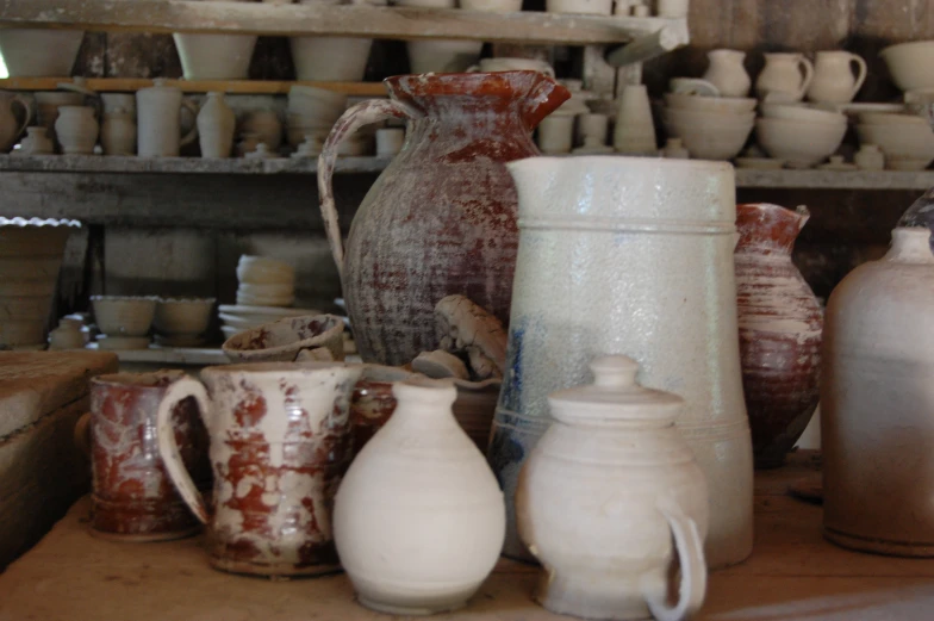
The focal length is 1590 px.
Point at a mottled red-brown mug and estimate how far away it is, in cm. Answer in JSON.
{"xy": [267, 463], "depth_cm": 88.5}
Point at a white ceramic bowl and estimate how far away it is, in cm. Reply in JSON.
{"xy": [798, 140], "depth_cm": 223.7}
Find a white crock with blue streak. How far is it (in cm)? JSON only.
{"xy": [630, 306], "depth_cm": 90.4}
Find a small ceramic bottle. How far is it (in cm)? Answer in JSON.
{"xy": [419, 509], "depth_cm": 81.0}
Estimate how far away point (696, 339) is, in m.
0.918
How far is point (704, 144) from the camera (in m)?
2.225
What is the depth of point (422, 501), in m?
0.811
